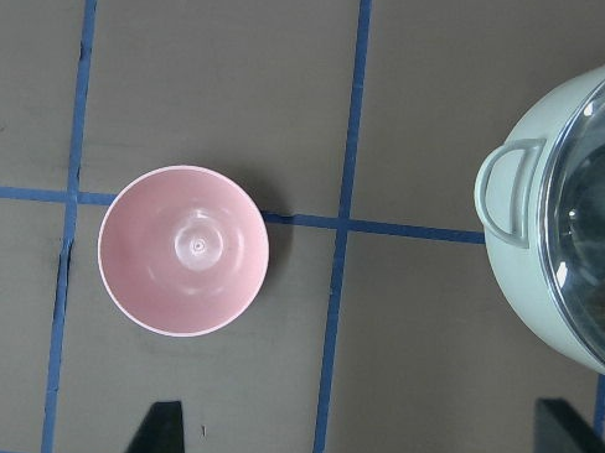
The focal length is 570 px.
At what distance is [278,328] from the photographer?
0.507 m

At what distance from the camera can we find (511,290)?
1.455ft

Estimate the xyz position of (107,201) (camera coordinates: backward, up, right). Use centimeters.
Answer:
(-51.0, 2.3, -17.3)

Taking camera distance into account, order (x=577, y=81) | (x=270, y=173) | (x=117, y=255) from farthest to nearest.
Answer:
1. (x=270, y=173)
2. (x=117, y=255)
3. (x=577, y=81)

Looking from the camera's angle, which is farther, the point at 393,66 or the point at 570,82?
the point at 393,66

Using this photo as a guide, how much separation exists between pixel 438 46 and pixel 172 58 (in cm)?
23.2

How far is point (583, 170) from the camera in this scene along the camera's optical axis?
0.443 m

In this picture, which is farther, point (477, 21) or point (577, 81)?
point (477, 21)

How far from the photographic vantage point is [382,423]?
507 mm

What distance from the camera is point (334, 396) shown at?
19.99 inches

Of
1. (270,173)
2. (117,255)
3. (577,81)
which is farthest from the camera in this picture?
(270,173)

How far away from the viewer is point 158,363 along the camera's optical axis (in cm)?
51.4

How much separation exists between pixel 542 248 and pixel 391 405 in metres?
0.216

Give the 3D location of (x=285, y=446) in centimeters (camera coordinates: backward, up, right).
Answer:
(-51.2, -19.3, -1.5)

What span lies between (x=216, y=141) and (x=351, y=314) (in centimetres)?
19.3

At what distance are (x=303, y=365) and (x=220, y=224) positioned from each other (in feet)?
0.471

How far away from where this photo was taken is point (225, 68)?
1.640 feet

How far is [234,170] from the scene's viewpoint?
503 mm

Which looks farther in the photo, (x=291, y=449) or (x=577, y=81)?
(x=291, y=449)

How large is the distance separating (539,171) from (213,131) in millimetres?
273

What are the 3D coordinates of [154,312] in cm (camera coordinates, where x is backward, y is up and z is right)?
(-47.1, -7.0, -12.0)

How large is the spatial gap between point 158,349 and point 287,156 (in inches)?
8.08

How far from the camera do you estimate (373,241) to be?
501 mm
